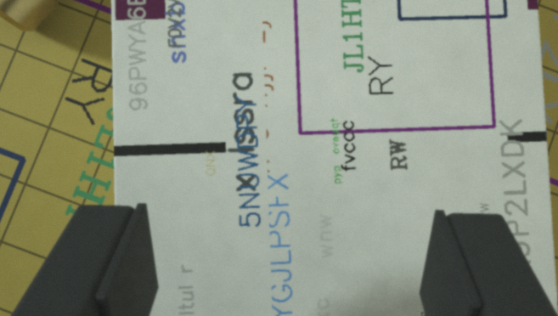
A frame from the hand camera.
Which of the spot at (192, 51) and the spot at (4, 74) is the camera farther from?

The spot at (4, 74) is further away.

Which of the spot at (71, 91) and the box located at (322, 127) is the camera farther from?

The spot at (71, 91) is further away.

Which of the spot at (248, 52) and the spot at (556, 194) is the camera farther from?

The spot at (556, 194) is further away.

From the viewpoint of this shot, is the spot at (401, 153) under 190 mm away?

yes

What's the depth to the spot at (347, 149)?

It's roughly 152 mm from the lens.

